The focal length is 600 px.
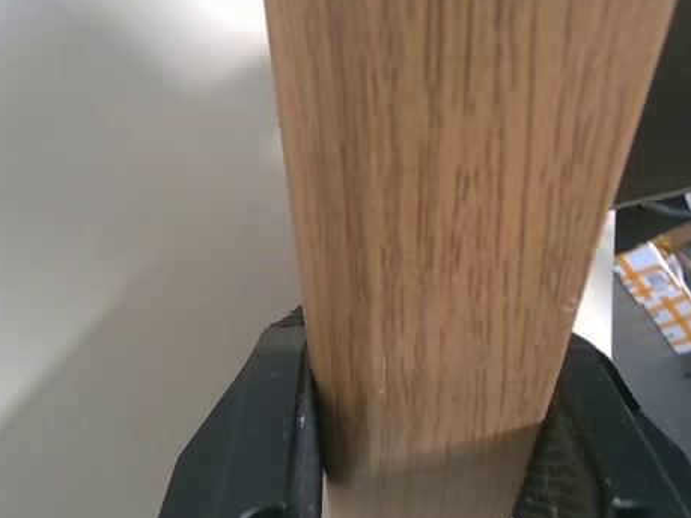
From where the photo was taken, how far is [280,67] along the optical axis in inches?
2.25

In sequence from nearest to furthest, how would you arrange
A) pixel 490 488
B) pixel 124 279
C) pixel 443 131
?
pixel 443 131, pixel 490 488, pixel 124 279

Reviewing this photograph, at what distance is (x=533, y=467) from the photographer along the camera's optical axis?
0.073 m

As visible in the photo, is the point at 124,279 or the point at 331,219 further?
the point at 124,279

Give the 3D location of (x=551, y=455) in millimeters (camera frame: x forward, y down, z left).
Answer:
(67, 23, -24)

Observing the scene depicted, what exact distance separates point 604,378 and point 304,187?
4.1 centimetres

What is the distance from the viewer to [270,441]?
0.060m

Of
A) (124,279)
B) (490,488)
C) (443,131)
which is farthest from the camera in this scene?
(124,279)

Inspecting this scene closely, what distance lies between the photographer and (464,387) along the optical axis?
0.064 metres

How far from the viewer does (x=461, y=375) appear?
6.3cm

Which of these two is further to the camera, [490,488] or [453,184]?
[490,488]

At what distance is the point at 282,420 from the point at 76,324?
0.188 feet

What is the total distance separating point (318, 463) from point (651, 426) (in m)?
0.039

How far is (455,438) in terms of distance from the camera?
0.068 meters

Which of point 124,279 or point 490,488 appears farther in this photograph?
point 124,279

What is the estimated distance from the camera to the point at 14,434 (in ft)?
0.298

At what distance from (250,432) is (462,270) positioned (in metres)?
0.027

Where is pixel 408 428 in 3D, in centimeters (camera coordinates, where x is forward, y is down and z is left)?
(6.7, 1.9, -0.7)

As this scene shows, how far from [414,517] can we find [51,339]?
0.066 metres

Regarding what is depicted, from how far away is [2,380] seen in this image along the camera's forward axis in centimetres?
9.3

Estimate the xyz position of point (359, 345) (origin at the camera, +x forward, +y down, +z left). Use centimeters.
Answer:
(6.1, 0.9, -0.1)

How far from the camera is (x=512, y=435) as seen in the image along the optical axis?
6.8 cm
